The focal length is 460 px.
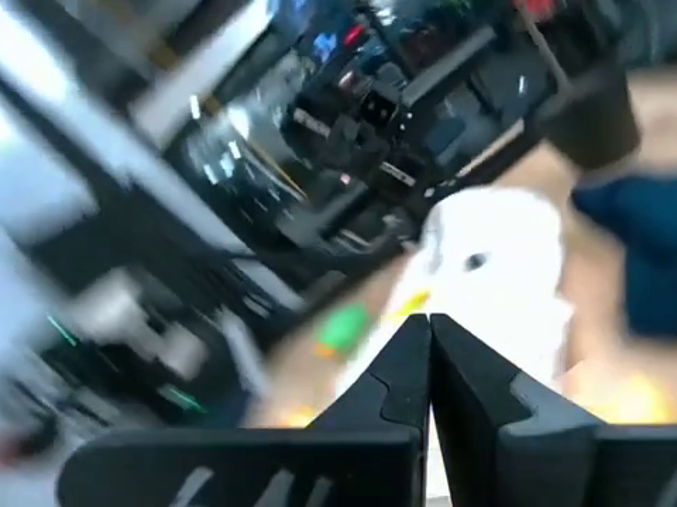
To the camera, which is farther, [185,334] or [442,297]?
[185,334]

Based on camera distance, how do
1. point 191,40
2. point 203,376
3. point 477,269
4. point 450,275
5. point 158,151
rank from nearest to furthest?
point 477,269 → point 450,275 → point 203,376 → point 191,40 → point 158,151

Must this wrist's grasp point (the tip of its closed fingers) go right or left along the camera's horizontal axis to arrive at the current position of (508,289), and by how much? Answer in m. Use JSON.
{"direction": "right", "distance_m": 0.122}

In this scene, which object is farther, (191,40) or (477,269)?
(191,40)

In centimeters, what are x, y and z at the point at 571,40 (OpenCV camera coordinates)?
(25.8, -23.7, 47.9)

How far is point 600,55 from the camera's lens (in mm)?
469

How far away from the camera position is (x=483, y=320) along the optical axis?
37.8cm

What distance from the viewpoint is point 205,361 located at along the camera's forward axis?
1.000 m

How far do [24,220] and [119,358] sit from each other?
8.962ft

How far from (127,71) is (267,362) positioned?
300.0cm

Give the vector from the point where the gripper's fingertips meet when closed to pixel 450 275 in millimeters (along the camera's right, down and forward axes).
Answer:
(100, 5, 382)

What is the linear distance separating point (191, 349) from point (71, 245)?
2.273m

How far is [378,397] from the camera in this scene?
6.5cm

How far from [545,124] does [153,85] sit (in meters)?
3.267

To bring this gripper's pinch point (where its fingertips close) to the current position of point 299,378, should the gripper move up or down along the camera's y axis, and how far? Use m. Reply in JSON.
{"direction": "down", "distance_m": 0.158}

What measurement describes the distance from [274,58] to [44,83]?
1411 mm

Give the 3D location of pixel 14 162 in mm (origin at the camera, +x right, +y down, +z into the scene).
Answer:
(-2098, -593, 3220)

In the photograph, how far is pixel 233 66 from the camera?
10.520ft

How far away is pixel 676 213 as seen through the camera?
11.43 inches

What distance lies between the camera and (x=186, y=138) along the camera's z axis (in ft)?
11.018

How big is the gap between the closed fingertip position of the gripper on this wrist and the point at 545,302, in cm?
28.9

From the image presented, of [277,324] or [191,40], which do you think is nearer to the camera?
[277,324]

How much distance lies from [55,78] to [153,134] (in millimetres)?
626

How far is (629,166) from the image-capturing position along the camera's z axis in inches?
17.27

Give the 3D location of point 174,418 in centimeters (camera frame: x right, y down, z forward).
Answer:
(-30.6, 31.3, 89.7)

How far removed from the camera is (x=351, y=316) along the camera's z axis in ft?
2.027

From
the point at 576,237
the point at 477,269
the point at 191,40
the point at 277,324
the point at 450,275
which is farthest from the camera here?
the point at 191,40
